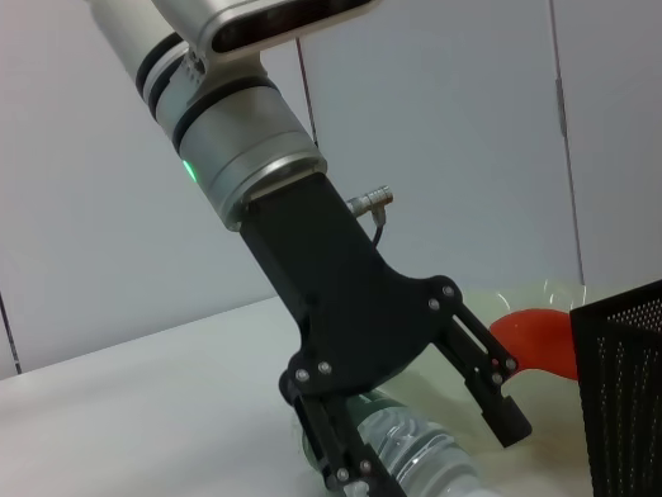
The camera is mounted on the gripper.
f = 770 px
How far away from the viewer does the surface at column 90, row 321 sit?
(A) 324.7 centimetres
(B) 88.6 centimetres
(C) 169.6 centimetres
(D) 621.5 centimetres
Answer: B
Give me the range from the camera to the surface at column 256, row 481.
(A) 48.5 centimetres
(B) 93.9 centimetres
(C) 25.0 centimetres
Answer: A
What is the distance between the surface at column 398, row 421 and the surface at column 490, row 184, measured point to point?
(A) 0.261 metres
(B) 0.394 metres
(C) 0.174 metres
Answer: B
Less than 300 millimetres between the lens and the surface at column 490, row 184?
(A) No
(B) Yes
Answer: A
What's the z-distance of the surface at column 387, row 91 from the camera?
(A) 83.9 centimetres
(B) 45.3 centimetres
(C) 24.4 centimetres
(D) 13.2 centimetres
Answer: A
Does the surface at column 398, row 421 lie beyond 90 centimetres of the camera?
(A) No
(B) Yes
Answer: A
